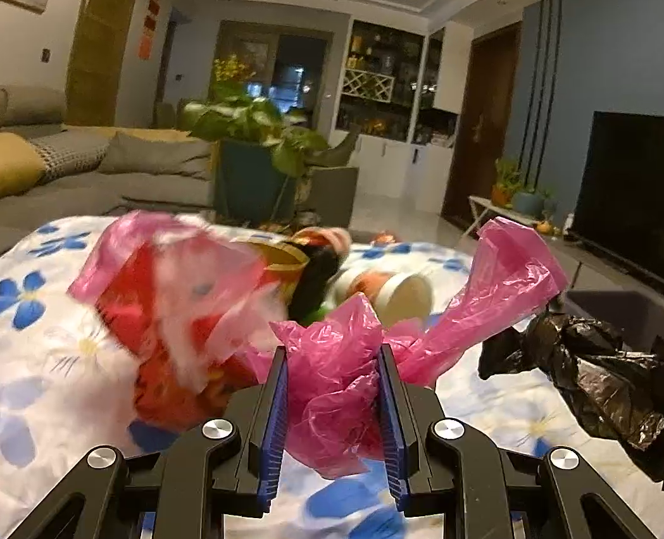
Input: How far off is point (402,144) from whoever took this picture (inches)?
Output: Somewhere near 190.6 in.
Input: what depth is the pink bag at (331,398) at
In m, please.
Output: 0.115 m.
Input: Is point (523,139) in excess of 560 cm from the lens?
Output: No.
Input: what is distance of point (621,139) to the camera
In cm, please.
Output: Roughly 166.8 cm.
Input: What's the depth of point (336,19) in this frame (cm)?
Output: About 433.3 cm.
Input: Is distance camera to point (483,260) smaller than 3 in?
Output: No.
